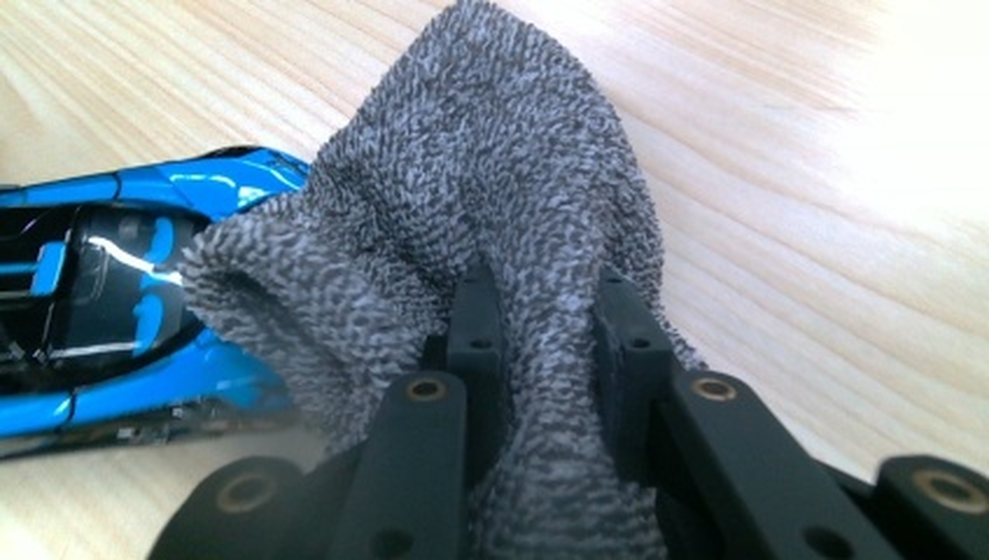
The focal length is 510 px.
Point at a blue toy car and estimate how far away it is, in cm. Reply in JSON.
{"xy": [122, 374], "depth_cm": 10.5}
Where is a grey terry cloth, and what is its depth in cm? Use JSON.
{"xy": [474, 169], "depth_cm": 9.3}
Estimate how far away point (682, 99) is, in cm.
15.5
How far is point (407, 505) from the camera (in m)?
0.05
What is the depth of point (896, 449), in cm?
11.4
